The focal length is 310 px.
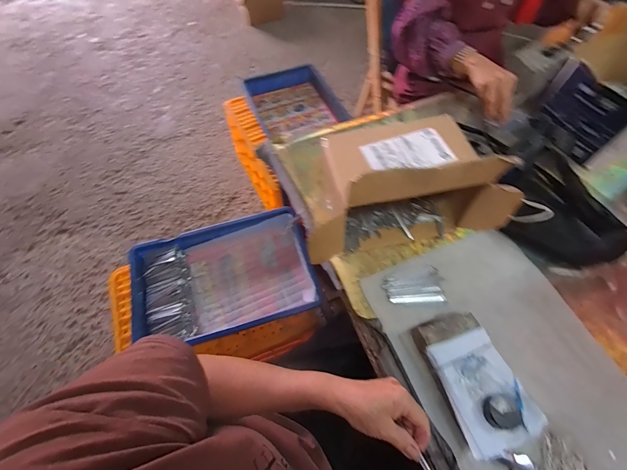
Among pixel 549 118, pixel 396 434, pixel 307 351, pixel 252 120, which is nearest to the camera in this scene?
pixel 396 434

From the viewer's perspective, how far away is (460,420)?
39.3 centimetres

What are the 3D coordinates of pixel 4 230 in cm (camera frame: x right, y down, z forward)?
(-109.3, -1.7, 108.5)

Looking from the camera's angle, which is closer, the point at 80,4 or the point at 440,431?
the point at 440,431

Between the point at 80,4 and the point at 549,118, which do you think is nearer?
the point at 549,118

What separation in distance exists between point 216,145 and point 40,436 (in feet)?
4.47

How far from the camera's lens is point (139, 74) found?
1.57m

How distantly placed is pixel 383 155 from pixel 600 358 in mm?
430

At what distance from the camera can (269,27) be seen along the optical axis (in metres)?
1.79

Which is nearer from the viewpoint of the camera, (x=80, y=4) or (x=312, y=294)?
(x=312, y=294)

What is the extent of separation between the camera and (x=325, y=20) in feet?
5.77

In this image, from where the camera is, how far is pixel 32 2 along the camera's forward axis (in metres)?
1.79

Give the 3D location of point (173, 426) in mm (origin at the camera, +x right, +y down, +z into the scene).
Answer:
(-106, 146, 233)

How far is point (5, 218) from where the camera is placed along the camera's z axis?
1091mm

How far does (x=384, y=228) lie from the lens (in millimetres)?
567

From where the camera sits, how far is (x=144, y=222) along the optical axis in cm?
117.4

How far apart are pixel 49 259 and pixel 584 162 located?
1.55m

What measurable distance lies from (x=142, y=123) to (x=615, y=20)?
5.363ft

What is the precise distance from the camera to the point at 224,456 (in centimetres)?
23.8

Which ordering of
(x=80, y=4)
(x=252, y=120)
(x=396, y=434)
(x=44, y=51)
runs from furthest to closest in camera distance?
(x=80, y=4)
(x=44, y=51)
(x=252, y=120)
(x=396, y=434)

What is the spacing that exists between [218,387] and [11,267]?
1.15 metres

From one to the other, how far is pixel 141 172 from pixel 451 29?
1210 millimetres

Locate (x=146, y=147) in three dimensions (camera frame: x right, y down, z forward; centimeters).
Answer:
(-74.0, -38.7, 135.8)
